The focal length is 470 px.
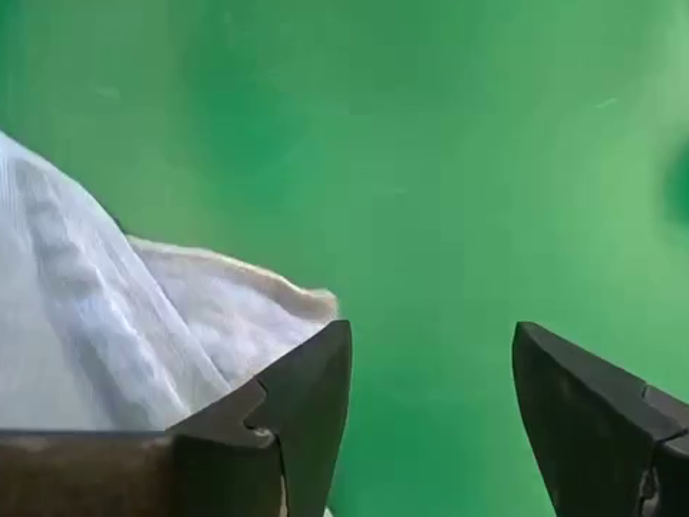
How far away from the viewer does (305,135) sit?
189 mm

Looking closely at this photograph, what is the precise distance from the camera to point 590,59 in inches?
8.56

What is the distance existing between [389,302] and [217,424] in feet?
0.383

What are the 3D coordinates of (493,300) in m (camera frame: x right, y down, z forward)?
(0.058, 0.017, 0.178)

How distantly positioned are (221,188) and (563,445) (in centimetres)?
14.4

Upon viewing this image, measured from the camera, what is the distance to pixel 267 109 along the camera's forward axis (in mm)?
190

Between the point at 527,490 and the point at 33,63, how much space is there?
24.2cm

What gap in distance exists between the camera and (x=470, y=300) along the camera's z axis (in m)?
0.177

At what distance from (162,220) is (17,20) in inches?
3.95

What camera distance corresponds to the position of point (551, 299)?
18.0 cm

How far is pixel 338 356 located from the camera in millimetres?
88

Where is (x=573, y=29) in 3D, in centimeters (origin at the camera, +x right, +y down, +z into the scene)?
(11.3, -11.3, 22.2)

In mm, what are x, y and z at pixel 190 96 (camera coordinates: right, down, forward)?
(-61, -64, 187)

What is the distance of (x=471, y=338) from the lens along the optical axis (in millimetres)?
172

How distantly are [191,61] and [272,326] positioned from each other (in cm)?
11.4

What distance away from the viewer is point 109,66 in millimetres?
187

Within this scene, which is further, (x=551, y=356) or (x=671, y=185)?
(x=671, y=185)

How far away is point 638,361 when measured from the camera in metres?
0.177

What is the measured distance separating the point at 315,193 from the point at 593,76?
0.487ft

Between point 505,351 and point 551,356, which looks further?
point 505,351
